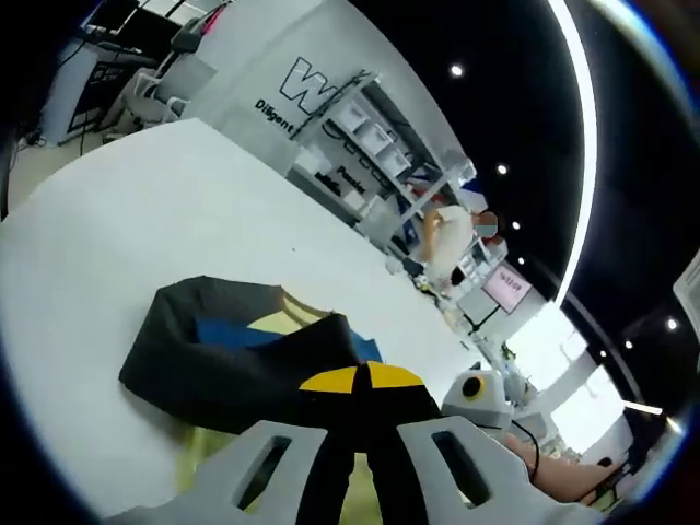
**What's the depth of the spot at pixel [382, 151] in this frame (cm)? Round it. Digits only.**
226

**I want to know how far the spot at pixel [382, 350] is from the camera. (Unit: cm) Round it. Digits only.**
47

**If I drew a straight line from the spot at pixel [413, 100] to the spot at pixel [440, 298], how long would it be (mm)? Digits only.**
2536

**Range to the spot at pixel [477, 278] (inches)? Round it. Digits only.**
172

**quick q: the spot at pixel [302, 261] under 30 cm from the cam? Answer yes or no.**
no

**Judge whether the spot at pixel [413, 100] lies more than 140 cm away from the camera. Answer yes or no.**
yes

